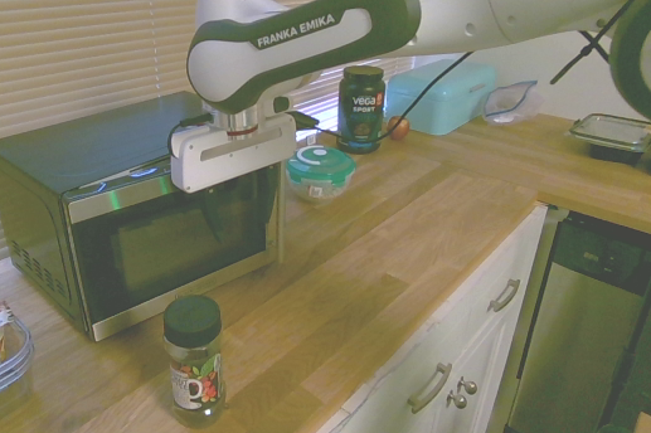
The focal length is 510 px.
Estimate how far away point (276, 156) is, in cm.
74.2
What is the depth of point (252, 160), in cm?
71.6
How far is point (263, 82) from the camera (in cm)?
49.3
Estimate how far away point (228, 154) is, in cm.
68.6
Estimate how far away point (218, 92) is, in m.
0.519
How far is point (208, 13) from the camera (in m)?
0.611
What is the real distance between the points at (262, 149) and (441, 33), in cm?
34.6
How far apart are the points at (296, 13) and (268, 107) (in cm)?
23.3
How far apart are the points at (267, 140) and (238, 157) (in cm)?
5.4
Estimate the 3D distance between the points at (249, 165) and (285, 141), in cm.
6.9
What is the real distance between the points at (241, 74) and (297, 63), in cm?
6.4
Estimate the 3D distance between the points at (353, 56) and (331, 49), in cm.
2.0
